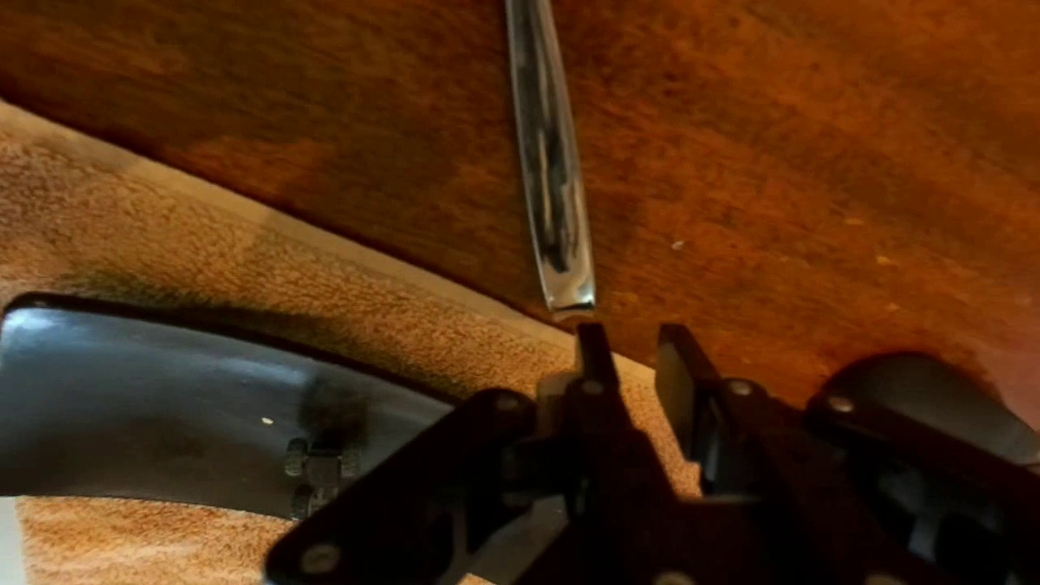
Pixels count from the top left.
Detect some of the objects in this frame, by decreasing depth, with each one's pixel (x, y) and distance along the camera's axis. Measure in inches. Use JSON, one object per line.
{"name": "black plastic object", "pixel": [927, 390], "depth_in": 8.9}
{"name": "black plastic object", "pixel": [97, 398], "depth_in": 7.1}
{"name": "tan towel", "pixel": [80, 214], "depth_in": 6.4}
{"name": "silver metal utensil", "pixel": [553, 183], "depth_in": 6.4}

